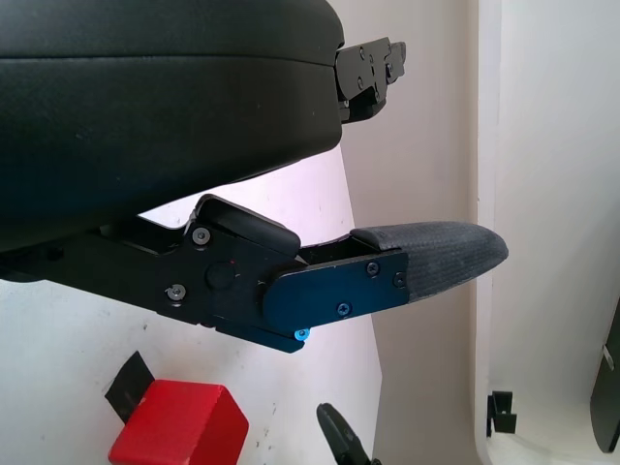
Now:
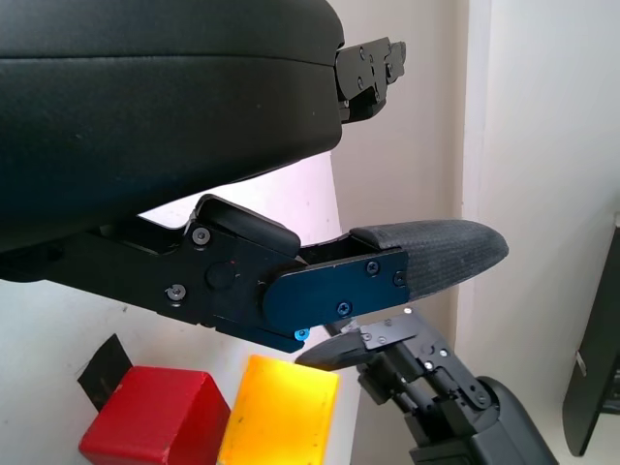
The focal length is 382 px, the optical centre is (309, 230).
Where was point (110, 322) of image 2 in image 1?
[133, 340]
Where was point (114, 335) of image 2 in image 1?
[137, 352]
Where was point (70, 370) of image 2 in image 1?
[97, 387]
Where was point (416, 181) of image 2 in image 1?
[429, 180]
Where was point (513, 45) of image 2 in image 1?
[525, 38]
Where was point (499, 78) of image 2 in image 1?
[511, 73]
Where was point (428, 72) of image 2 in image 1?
[438, 70]
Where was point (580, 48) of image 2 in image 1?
[596, 38]
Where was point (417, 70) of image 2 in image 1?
[426, 69]
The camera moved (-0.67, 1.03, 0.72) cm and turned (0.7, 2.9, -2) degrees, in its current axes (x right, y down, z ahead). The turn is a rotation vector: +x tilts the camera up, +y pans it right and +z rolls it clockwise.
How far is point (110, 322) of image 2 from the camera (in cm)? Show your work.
In image 1: (133, 340)
Lens distortion: small
Corrected for the turn = (133, 340) rotated by (-0.7, -2.9, 2) degrees = (104, 341)
Disparity in y = 341 - 322 = 19 px
Pixels from centre = 341 - 230 = 111 px
Depth = (focal length · move down - pixels from centre · move ahead) / disparity = (382 · 1.03 - 111 · 0.72) / 19 = (393.46 - 79.92) / 19 = 313.54 / 19 = 16.5 cm
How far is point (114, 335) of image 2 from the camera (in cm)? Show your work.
In image 1: (137, 352)
Lens distortion: small
Corrected for the turn = (137, 352) rotated by (-0.7, -2.9, 2) degrees = (108, 354)
Disparity in y = 354 - 335 = 19 px
Pixels from centre = 354 - 230 = 124 px
Depth = (focal length · move down - pixels from centre · move ahead) / disparity = (382 · 1.03 - 124 · 0.72) / 19 = (393.46 - 89.28) / 19 = 304.18 / 19 = 16.0 cm
